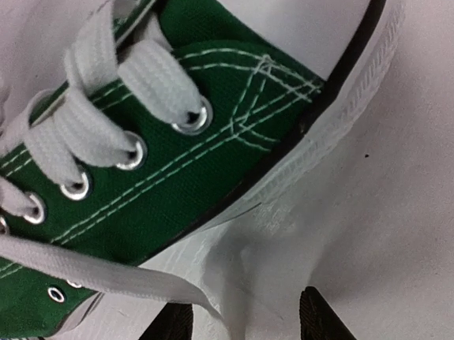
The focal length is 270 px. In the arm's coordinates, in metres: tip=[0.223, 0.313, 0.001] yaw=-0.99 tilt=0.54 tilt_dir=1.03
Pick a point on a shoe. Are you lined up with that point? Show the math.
Shoe: at (192, 110)
Where the gripper would land: (256, 291)
Offset right in the picture ≈ -0.003 m
Offset up in the picture ≈ 0.061 m
Picture right, in the arm's axes = (cos(yaw), sin(yaw)) = (cos(-0.99), sin(-0.99)) = (0.549, -0.836)
Picture up, in the arm's axes = (-sin(yaw), cos(yaw)) = (0.836, 0.549)
Move = offset right · picture right + offset up · picture up = -0.003 · (0.549, -0.836) + 0.061 · (0.836, 0.549) = (0.049, 0.036) m
New position = tip + move = (0.223, 0.313) + (0.049, 0.036) = (0.272, 0.349) m
Length of the move = √(0.049² + 0.036²) = 0.061 m
Lined up (within 0.02 m)? 0.061 ≥ 0.02, so no
